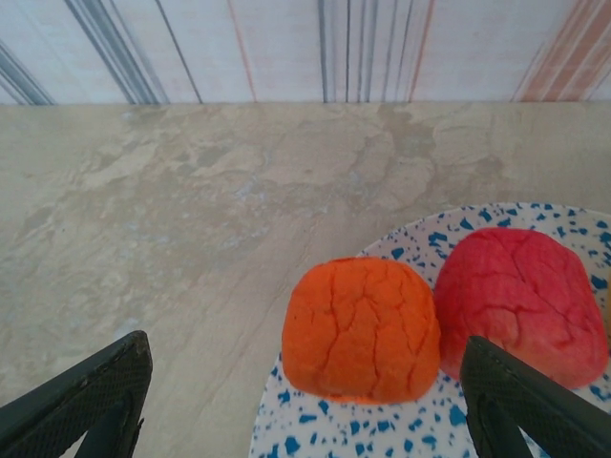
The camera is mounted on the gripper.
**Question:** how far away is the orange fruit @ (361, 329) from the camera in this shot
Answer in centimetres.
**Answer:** Depth: 12.7 cm.

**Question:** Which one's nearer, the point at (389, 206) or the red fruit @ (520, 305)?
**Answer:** The red fruit @ (520, 305) is in front.

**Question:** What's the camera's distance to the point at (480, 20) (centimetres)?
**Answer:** 19.2 cm or so.

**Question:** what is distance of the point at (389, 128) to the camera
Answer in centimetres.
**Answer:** It's 23.6 cm away.

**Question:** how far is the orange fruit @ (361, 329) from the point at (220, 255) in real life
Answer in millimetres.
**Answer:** 106 mm or so.

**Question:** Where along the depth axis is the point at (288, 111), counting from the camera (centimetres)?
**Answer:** It's roughly 24.9 cm from the lens.

